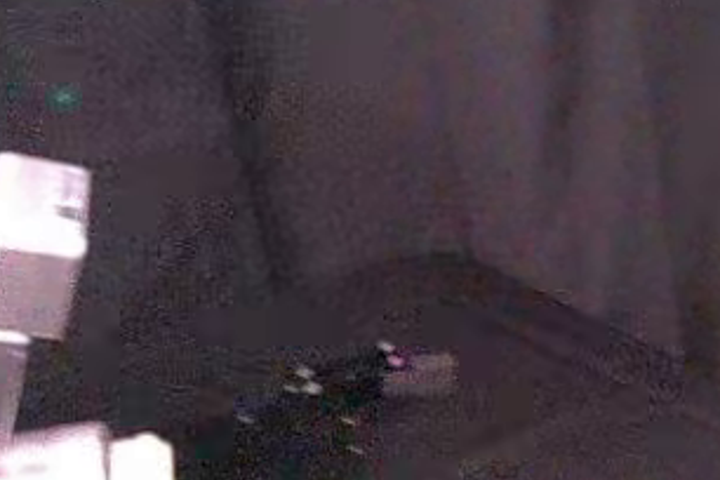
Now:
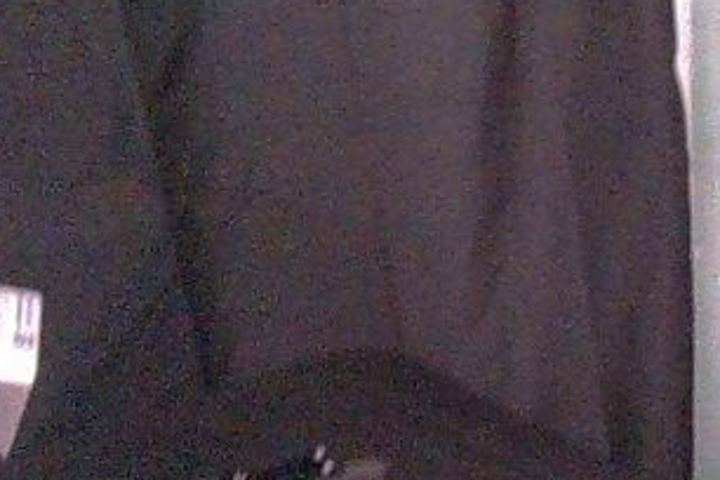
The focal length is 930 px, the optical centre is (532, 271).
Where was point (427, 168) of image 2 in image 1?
[492, 60]
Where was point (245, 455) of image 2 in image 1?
[313, 347]
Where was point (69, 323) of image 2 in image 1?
[140, 223]
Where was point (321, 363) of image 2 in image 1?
[388, 263]
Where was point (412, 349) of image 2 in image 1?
[480, 249]
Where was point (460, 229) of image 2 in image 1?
[527, 124]
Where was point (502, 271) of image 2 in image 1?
[571, 168]
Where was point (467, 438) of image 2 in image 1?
[537, 337]
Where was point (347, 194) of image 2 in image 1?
[410, 88]
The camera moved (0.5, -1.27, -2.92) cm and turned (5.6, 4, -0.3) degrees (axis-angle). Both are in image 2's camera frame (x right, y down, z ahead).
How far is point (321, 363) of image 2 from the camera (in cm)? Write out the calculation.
In image 1: (388, 263)
Lens distortion: small
With the camera's turn undone = (388, 263) rotated by (-5.6, -4, 0.3) degrees = (320, 354)
Shift in y = 354 − 363 = -9 px, too small to triangulate
Depth ≈ 91.7 cm
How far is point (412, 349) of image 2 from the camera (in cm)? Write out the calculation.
In image 1: (480, 249)
Lens distortion: small
With the camera's turn undone = (480, 249) rotated by (-5.6, -4, 0.3) degrees = (414, 340)
Shift in y = 340 − 349 = -9 px, too small to triangulate
Depth ≈ 97.2 cm
